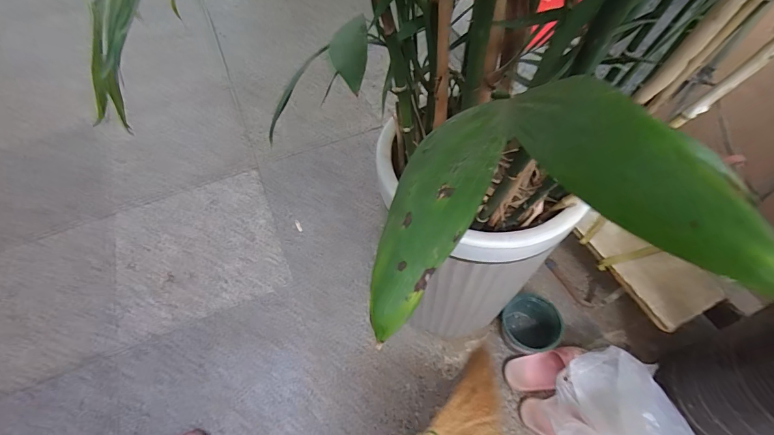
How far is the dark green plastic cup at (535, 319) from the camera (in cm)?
98.1
